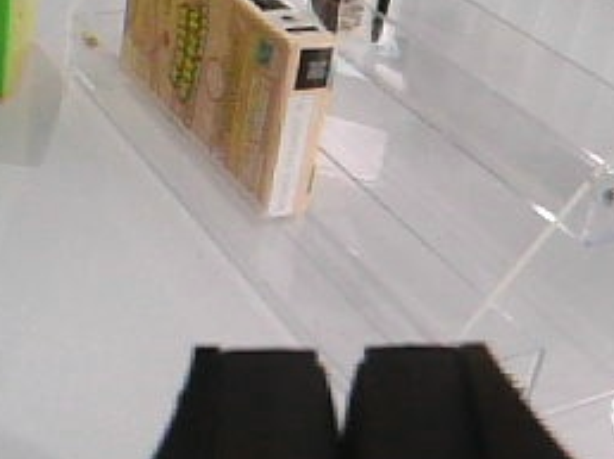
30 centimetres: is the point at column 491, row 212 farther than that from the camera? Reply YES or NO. YES
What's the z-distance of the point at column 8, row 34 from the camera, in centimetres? Approx. 54.7 centimetres
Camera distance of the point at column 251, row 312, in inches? Approx. 17.9 inches
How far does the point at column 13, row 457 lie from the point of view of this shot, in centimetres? Approx. 37.1 centimetres
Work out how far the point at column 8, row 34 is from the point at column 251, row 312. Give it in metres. Approx. 0.195 metres
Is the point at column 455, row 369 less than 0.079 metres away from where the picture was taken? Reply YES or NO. NO
